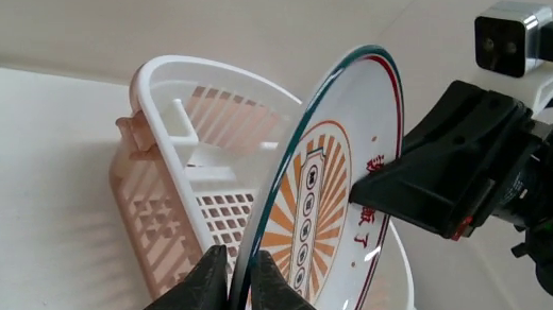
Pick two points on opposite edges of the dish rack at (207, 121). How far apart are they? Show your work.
Actual size ~ 28.4 cm
Edge pixels: (143, 271), (227, 65)
Apparent size = sqrt((227 - 143)**2 + (271 - 65)**2) = 222 px
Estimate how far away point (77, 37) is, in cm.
56.1
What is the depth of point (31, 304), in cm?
40.4
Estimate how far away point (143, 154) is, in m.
0.402
